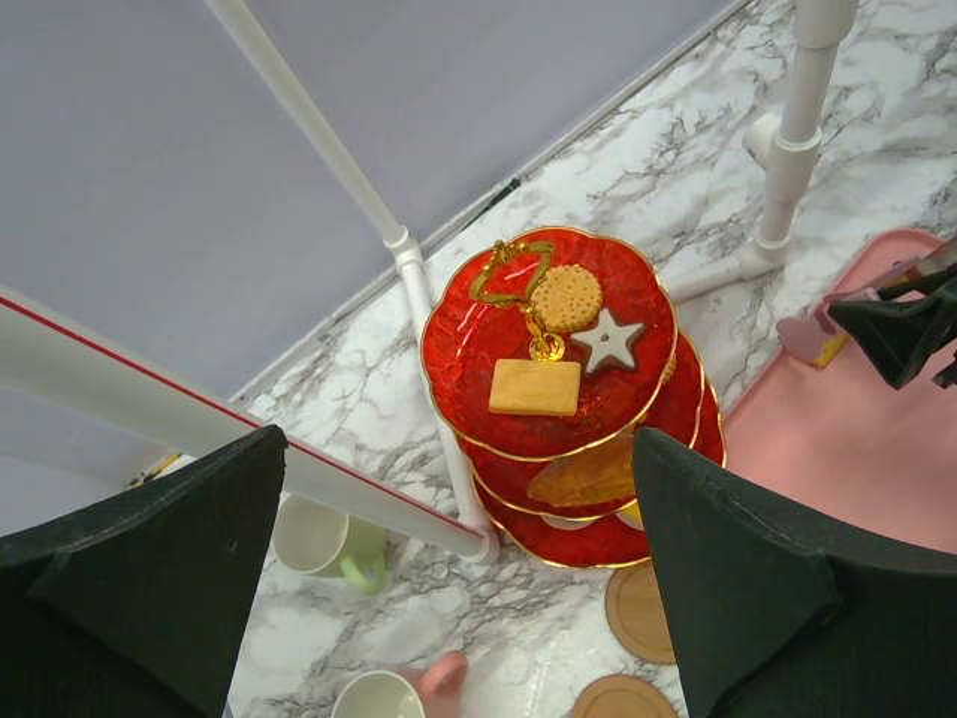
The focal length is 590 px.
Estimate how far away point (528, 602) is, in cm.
53.9
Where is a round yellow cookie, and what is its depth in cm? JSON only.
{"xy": [565, 298], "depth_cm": 38.5}
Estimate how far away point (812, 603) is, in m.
0.068
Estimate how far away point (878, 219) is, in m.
0.580
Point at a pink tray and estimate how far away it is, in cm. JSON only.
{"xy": [859, 449], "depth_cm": 50.0}
